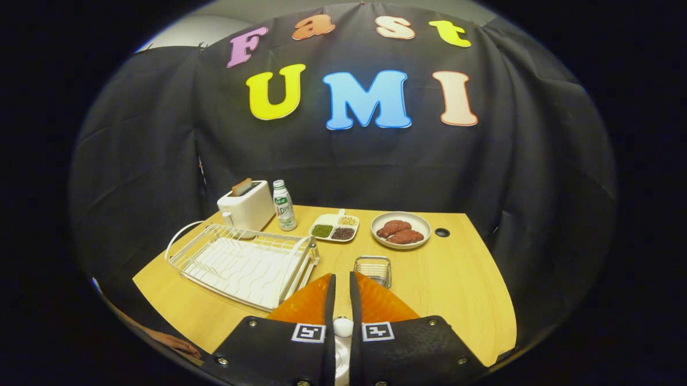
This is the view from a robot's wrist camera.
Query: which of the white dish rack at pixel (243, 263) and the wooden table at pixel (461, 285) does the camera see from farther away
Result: the white dish rack
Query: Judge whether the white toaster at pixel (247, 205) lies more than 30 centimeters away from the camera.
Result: yes
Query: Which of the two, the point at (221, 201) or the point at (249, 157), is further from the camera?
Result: the point at (249, 157)
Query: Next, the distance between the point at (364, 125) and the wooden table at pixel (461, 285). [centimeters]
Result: 72 centimeters
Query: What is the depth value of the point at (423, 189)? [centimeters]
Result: 77 centimeters
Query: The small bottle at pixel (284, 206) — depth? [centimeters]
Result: 60 centimeters
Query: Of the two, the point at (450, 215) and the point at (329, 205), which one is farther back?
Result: the point at (329, 205)
